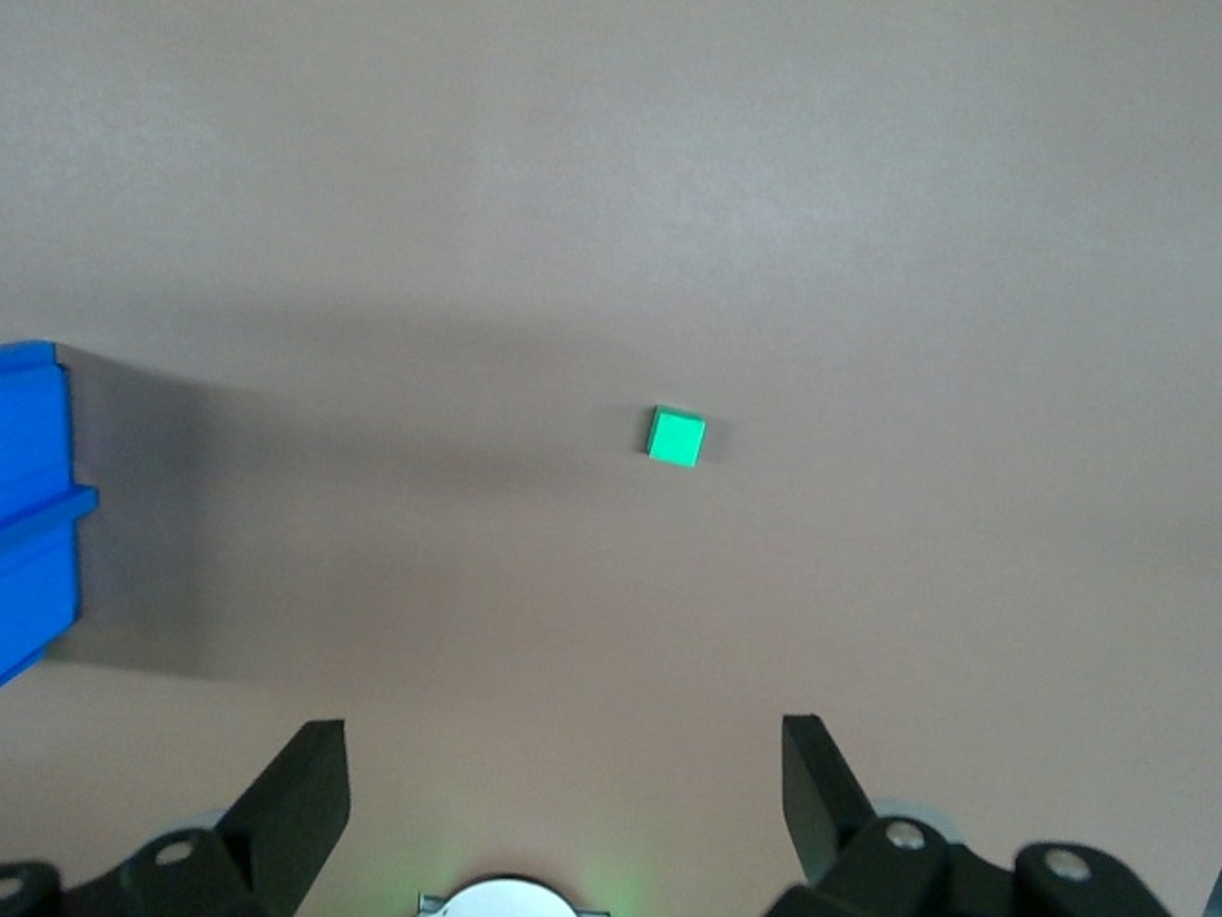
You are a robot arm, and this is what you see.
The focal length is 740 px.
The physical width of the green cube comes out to 1.5 inches.
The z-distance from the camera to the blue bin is 22.2 inches.
